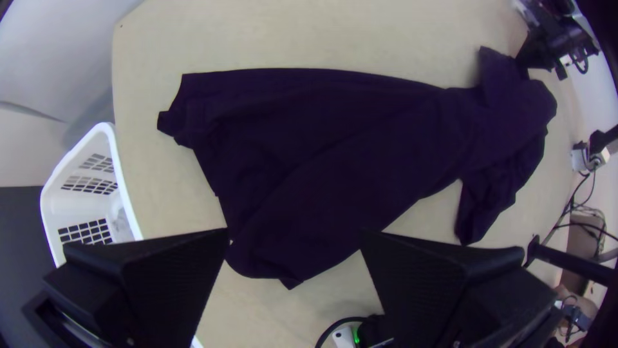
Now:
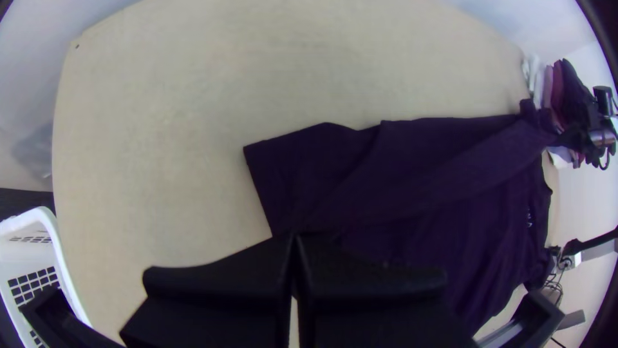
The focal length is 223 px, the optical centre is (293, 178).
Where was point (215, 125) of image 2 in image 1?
[219, 28]
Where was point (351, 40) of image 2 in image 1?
out of view
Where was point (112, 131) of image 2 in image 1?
[158, 51]
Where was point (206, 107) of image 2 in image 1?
[213, 22]
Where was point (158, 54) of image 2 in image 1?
[181, 9]
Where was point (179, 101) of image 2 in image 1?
[198, 24]
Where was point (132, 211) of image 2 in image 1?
[171, 84]
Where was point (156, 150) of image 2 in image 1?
[186, 49]
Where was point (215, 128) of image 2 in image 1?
[219, 29]
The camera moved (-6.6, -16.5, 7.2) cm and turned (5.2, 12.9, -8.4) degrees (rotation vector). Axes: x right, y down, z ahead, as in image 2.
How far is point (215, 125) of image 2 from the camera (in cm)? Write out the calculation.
In image 1: (219, 28)
Lens distortion: too large to triangulate
Estimated depth ~ 17.1 cm
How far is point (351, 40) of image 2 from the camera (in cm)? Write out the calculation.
In image 1: out of view, so can't triangulate
Estimated depth ~ 20.0 cm
